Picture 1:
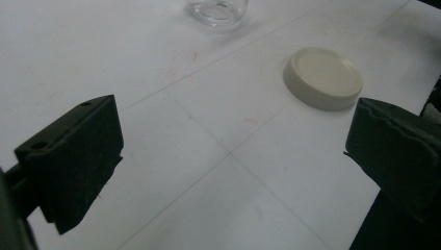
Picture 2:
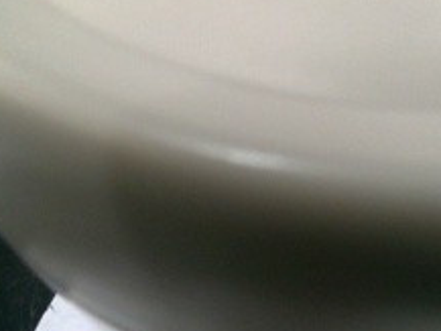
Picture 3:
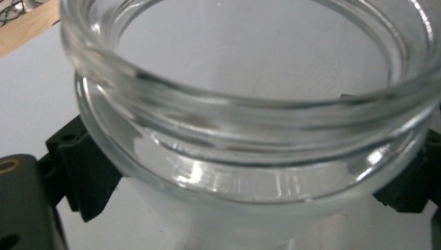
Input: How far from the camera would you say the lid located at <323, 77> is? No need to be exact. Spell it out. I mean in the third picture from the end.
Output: twenty-four centimetres
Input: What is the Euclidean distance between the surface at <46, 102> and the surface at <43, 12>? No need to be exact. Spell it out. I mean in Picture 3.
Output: twenty-two centimetres
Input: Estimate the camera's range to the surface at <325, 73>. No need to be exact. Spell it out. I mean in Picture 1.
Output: twenty-five centimetres
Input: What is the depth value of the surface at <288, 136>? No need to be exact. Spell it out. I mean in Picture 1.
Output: twenty-one centimetres
